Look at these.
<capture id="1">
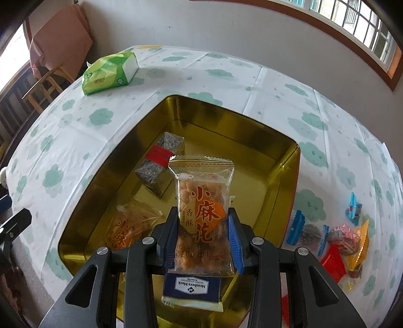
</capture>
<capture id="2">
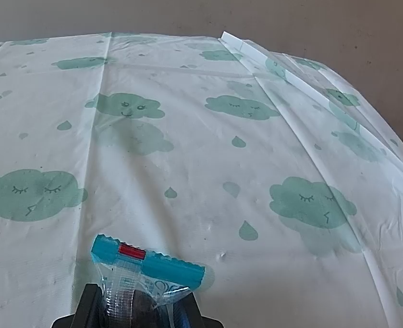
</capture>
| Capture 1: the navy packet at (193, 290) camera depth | 4 in |
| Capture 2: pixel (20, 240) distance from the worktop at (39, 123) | 5 in |
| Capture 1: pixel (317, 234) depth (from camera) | 5 in |
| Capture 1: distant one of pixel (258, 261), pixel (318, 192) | pixel (318, 192) |
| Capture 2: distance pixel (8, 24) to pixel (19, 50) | 31 in |
